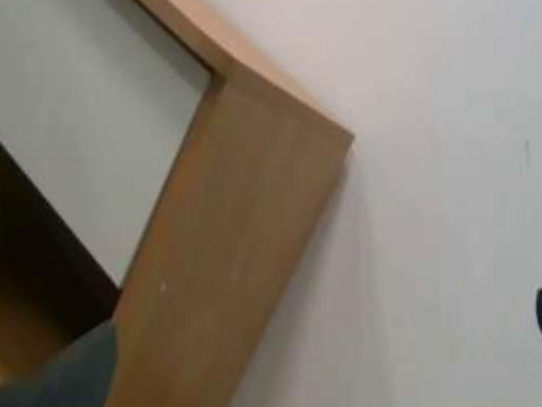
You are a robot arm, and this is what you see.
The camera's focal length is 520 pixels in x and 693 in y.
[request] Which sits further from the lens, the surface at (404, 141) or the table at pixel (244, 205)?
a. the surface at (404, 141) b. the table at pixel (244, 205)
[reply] a
